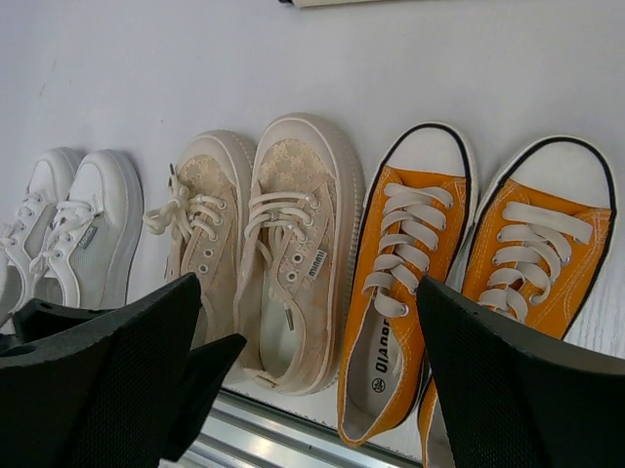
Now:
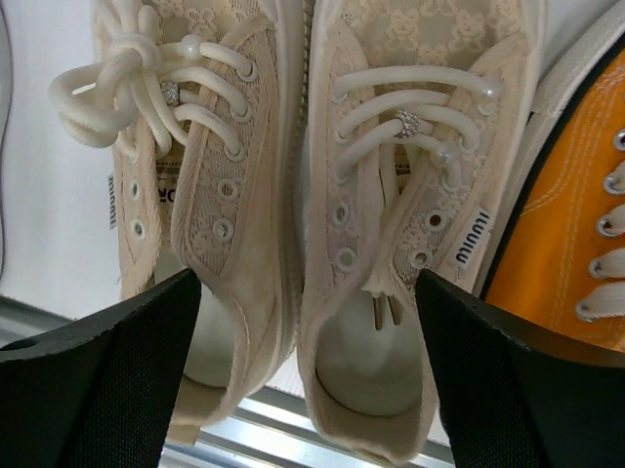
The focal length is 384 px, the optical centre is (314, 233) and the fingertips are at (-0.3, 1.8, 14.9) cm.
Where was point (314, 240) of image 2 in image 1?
[239, 269]
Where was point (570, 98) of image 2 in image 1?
[368, 198]
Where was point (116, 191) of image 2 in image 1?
[167, 260]
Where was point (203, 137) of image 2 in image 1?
[199, 232]
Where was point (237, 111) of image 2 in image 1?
[215, 221]
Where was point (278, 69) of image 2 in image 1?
[237, 203]
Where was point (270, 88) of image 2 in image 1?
[232, 211]
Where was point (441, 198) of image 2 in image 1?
[298, 247]
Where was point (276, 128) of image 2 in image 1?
[237, 228]
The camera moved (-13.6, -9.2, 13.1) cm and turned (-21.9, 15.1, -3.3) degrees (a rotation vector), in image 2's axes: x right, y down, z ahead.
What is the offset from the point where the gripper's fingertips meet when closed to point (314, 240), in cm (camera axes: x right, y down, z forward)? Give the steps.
Same point in image 1: (239, 269)
Lens distortion: small
Corrected for the turn = (239, 269) rotated by (21.9, -15.1, 3.3) degrees = (121, 106)
Parallax in x = 121 - 314 = -193 px
Pixels from centre = 121 - 314 = -193 px
Depth = (focal length * move right - pixels from centre * move ahead) / parallax = (384 * (-13.6) - (-193) * 13.1) / (-193) = (-5222.4 - (-2528.3)) / (-193) = -2694.1 / (-193) = 14.0 cm
Right of the camera = (x - centre x) * depth / focal length = (314 - 314) * 14.0 / 384 = 0.0 cm
Down from the camera = (y - centre y) * depth / focal length = (240 - 233) * 14.0 / 384 = 0.3 cm
Offset = (right, down, depth) - fingertips = (0.0, 0.3, 14.0) - (-0.3, 1.8, 14.9) = (0.3, -1.5, -0.9) cm
Between the fingers? maybe
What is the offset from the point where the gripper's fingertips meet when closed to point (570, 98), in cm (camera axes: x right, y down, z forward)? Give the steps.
Same point in image 1: (368, 198)
Lens distortion: small
Corrected for the turn = (368, 198) rotated by (21.9, -15.1, 3.3) degrees = (272, 37)
Parallax in x = 272 - 570 = -298 px
Pixels from centre = 272 - 314 = -42 px
Depth = (focal length * move right - pixels from centre * move ahead) / parallax = (384 * (-13.6) - (-42) * 13.1) / (-298) = (-5222.4 - (-550.2)) / (-298) = -4672.2 / (-298) = 15.7 cm
Right of the camera ≈ 10.7 cm
Down from the camera ≈ -5.6 cm
Offset = (right, down, depth) - fingertips = (10.7, -5.6, 15.7) - (-0.3, 1.8, 14.9) = (11.0, -7.4, 0.8) cm
Between the fingers? no
